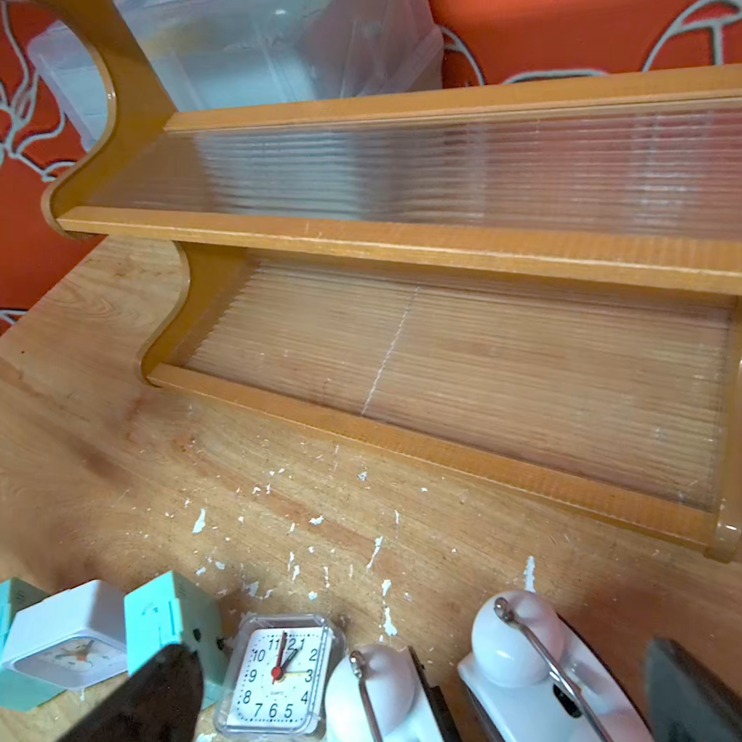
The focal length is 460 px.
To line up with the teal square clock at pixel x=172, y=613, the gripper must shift left.
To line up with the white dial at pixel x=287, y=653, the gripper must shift left.
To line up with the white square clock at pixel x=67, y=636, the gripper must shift left.
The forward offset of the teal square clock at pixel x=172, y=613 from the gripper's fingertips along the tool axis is 12.3 centimetres.
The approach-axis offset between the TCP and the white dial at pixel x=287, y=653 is 12.1 centimetres.
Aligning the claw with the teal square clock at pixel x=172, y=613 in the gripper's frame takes 14.2 centimetres left and 13.1 centimetres down.
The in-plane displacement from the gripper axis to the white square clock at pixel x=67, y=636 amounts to 20.9 centimetres left and 15.0 centimetres down.
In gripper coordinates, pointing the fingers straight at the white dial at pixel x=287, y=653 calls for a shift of 7.9 centimetres left and 15.9 centimetres down.
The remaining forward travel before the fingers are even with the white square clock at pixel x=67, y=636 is 12.4 centimetres.
